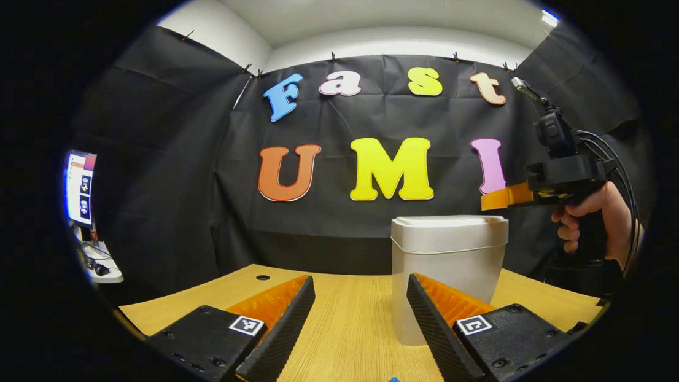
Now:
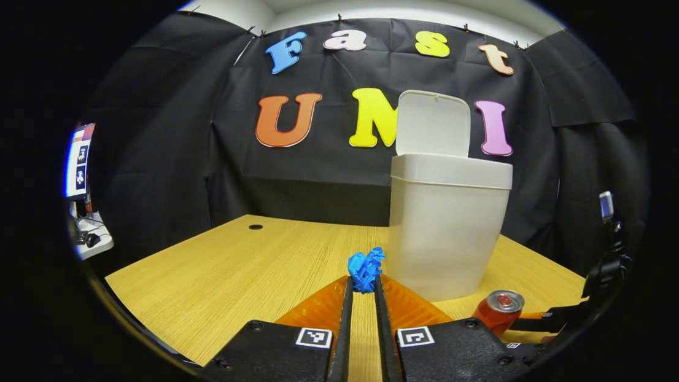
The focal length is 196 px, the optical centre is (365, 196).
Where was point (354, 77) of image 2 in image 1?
[351, 126]
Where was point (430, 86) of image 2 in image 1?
[426, 131]
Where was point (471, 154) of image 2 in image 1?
[469, 201]
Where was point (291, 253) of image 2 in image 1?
hidden
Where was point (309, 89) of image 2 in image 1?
[308, 140]
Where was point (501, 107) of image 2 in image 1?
[497, 143]
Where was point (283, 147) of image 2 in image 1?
[286, 201]
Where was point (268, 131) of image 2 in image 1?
[270, 184]
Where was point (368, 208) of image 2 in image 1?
[371, 259]
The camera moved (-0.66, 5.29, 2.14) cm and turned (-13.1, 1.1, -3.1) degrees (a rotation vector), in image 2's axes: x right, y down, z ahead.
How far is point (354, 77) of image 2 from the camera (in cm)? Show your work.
In image 1: (351, 126)
Lens distortion: too large to triangulate
Estimated depth ≈ 71.3 cm
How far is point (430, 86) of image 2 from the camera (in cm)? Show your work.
In image 1: (426, 131)
Lens distortion: too large to triangulate
Estimated depth ≈ 71.1 cm
